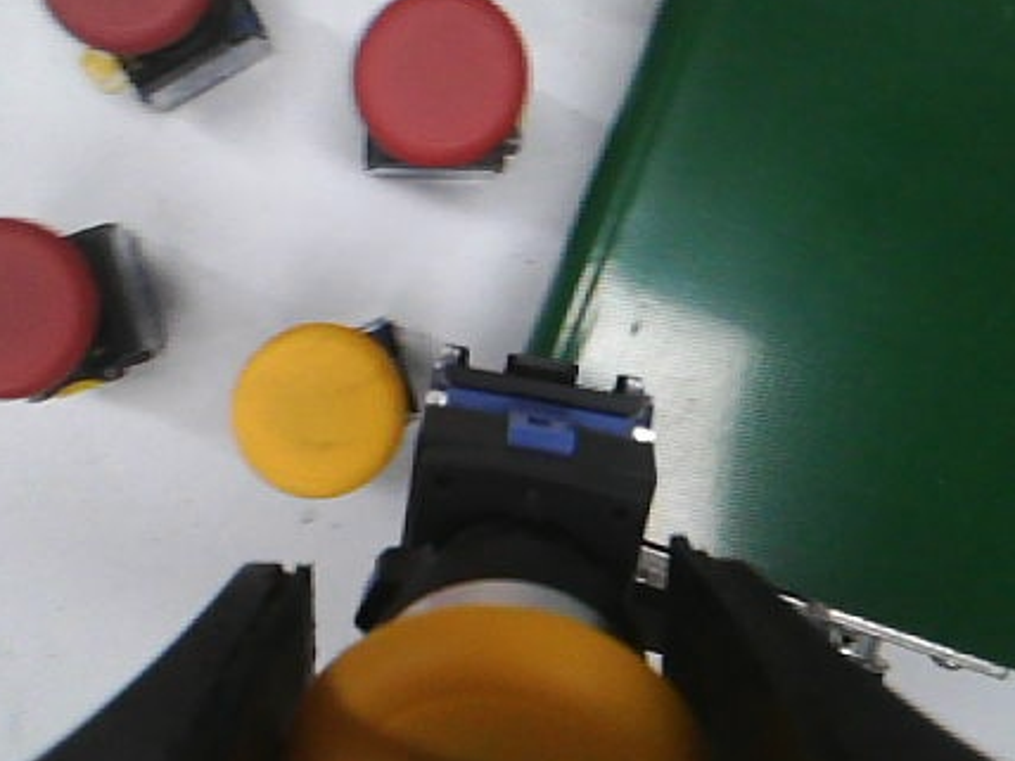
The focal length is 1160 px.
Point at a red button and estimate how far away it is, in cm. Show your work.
Pixel: (439, 77)
Endpoints: (354, 77), (527, 77)
Apparent size = 527 - 354 = 173 px
Actual size ≈ 3.7 cm
Distance = focal length × actual size / apparent size = 1160 × 3.7 / 173 = 24.8 cm
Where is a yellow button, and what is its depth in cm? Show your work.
Pixel: (318, 404)
Endpoints: (258, 471), (380, 349)
Apparent size = √((380 - 258)² + (471 - 349)²) = 173 px
Actual size ≈ 3.8 cm
Distance = focal length × actual size / apparent size = 1160 × 3.8 / 173 = 25.5 cm
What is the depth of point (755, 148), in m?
0.256
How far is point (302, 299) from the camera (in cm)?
32.4
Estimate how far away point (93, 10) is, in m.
0.245
